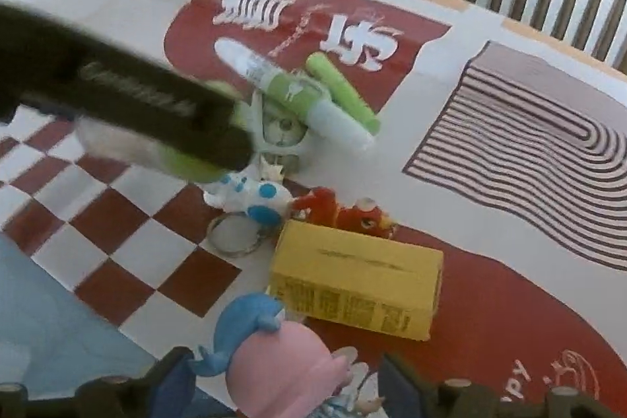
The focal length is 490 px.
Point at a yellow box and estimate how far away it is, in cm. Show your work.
Pixel: (349, 278)
Edge pixels: (272, 262), (438, 297)
Apparent size = sqrt((438 - 272)**2 + (297 - 262)**2) = 170 px
True size ~ 7.1 cm
Distance from the camera = focal length * true size / apparent size = 490 * 7.1 / 170 = 20.5 cm
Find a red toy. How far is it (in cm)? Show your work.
Pixel: (319, 209)
Edge pixels: (293, 201), (392, 220)
Apparent size = sqrt((392 - 293)**2 + (220 - 201)**2) = 101 px
True size ~ 4.9 cm
Distance from the camera = focal length * true size / apparent size = 490 * 4.9 / 101 = 23.8 cm
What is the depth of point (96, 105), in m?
0.11
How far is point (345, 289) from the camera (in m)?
0.20
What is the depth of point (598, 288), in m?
0.24
